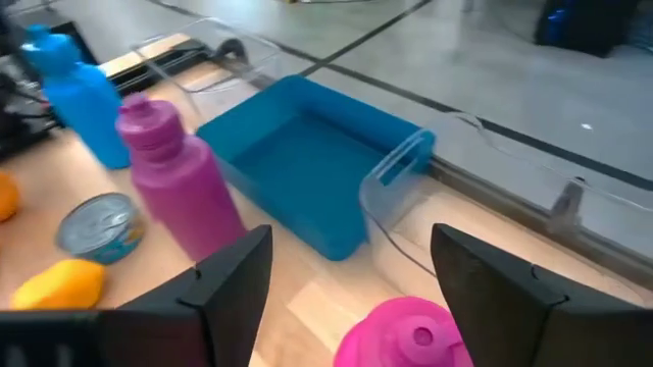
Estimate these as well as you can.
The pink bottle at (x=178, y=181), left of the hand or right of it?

left

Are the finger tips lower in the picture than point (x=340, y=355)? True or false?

false

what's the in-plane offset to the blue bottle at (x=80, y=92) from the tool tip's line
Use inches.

12.3 left, then 0.6 up

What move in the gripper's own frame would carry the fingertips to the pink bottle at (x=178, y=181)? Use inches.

5.3 left, then 1.7 down, then 6.4 forward

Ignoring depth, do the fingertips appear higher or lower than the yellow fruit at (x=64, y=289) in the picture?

higher

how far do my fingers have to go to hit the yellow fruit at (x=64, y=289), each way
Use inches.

10.2 left, then 6.0 down, then 6.3 forward

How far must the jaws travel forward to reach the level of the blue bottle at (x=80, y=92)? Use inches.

12.5

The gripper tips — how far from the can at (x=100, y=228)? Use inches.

15.1

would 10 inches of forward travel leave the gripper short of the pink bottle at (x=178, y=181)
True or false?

false

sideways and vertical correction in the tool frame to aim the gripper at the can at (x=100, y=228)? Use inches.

10.6 left, then 5.1 down

